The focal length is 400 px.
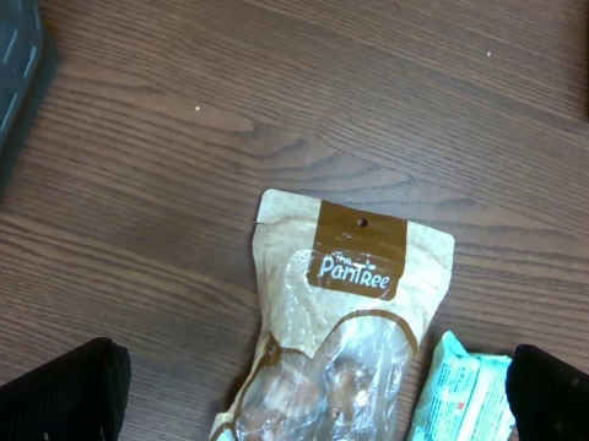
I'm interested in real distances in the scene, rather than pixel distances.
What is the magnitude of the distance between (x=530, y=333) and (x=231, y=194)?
0.873ft

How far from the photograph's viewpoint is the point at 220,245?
0.304m

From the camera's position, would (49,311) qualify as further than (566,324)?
No

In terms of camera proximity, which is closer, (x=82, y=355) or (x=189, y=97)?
(x=82, y=355)

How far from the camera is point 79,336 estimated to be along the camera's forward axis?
0.296 metres

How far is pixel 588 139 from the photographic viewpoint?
1.060 feet

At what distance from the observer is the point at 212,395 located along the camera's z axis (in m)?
0.300

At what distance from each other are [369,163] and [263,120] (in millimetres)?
89

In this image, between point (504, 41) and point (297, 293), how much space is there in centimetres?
26.9

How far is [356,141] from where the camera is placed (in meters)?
0.312

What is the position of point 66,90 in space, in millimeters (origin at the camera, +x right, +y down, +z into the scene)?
(-168, -97, 301)

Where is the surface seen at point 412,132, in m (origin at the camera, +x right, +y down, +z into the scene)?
(0.095, -0.070, 0.315)

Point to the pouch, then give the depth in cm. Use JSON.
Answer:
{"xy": [342, 320], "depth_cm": 28.1}

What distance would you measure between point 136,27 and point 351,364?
0.971 ft

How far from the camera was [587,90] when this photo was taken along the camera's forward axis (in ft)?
1.065

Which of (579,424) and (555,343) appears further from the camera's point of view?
(555,343)

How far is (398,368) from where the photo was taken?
28.7cm

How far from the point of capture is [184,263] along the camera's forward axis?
30.2 centimetres

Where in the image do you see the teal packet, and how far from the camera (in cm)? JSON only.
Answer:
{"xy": [468, 392], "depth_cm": 28.1}
